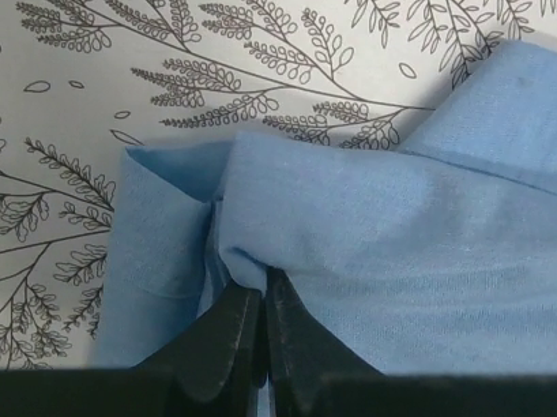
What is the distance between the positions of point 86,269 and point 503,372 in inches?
5.35

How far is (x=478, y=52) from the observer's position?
14.3 centimetres

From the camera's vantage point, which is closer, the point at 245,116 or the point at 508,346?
the point at 245,116

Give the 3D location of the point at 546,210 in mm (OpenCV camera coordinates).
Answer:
(78, 1, 156)

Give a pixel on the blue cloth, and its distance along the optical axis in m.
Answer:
[414,237], 0.148 m

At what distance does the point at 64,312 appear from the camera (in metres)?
0.148

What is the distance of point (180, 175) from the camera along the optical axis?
13.7cm

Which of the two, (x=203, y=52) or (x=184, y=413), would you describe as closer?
(x=184, y=413)

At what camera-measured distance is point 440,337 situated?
0.541 ft

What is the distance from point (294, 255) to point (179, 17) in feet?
0.216

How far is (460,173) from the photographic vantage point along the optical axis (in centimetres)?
14.7

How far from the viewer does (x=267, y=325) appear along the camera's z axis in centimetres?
10.4

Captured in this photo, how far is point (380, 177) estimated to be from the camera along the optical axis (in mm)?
141

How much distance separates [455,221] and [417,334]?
0.038m

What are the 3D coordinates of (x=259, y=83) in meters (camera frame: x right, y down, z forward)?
(-0.005, -0.031, 0.135)

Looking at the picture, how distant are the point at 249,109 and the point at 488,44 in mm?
66

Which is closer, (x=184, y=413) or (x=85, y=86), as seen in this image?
(x=184, y=413)

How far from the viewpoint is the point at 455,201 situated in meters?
0.148
